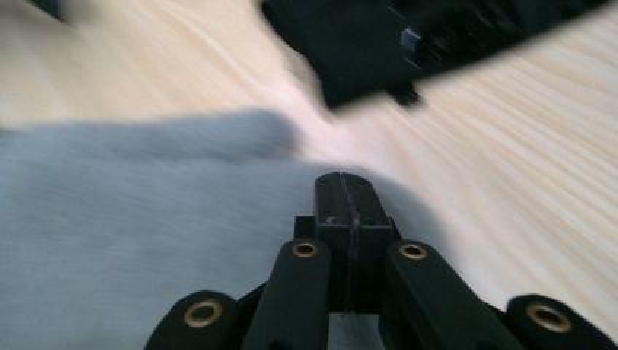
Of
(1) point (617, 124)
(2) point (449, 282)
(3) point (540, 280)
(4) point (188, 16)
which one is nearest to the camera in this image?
(2) point (449, 282)

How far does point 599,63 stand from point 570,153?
0.196ft

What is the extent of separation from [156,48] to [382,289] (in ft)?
0.589

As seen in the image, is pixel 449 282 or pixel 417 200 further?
pixel 417 200

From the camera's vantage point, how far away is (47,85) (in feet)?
0.578

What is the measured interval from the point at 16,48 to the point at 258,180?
173mm

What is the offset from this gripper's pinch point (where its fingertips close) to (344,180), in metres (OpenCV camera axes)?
(0.004, -0.005, 0.003)

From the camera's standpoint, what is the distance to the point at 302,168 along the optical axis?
15.0 cm

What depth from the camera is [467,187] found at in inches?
5.68

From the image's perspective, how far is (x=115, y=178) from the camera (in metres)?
0.152

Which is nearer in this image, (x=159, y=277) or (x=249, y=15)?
(x=159, y=277)

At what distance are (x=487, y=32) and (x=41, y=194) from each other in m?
0.238

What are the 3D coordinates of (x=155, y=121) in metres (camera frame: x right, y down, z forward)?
(-0.079, -0.027, 0.163)

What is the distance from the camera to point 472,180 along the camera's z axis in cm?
14.5

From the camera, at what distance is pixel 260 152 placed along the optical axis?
0.506ft

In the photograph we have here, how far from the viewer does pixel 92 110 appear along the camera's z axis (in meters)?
0.168

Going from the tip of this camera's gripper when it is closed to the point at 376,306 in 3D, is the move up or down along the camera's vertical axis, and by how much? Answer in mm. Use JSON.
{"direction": "down", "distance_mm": 28}

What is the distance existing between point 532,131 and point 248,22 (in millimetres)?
163

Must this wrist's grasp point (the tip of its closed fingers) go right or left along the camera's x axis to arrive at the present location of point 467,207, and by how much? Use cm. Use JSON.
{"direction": "right", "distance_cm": 6.2}

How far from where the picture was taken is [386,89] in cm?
15.7

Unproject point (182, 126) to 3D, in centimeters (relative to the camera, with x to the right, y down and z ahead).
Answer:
(-6.4, -2.5, 16.1)

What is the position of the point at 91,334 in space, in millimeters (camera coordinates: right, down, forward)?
(-87, 64, 126)

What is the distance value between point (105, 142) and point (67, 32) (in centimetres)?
8.7

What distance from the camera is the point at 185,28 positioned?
0.187 metres

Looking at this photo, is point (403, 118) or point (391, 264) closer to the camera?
point (391, 264)

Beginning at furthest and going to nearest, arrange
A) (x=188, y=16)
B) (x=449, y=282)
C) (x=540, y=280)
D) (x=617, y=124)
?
(x=188, y=16), (x=617, y=124), (x=540, y=280), (x=449, y=282)

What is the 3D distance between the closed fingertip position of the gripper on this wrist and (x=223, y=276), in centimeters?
6.1
